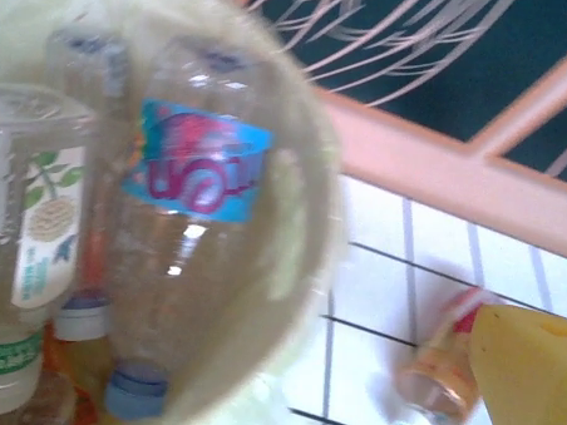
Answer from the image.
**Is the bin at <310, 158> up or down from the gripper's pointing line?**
It's down in the gripper's frame.

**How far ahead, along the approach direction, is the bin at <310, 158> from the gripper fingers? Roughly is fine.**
Around 15 cm forward.

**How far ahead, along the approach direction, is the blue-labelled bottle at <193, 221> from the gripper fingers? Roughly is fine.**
Around 13 cm forward.

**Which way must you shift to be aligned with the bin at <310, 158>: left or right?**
Right, as far as I can tell.

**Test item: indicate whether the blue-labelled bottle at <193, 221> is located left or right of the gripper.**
That's left.

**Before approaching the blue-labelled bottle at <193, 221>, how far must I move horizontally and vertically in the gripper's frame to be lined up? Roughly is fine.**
You'd move 1 cm left and 6 cm down.

